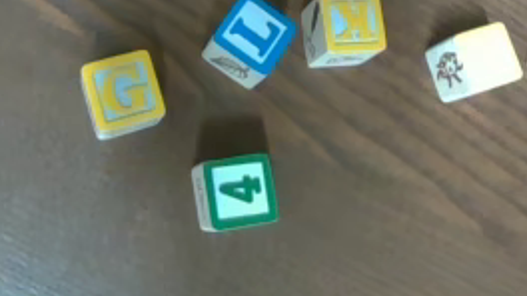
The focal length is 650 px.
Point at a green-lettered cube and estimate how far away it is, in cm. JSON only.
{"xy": [234, 191], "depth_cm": 28.0}
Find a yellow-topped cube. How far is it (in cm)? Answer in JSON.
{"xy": [118, 79], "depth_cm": 27.8}
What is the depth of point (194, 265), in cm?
30.0
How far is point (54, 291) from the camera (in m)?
0.285
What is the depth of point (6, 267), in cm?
28.3
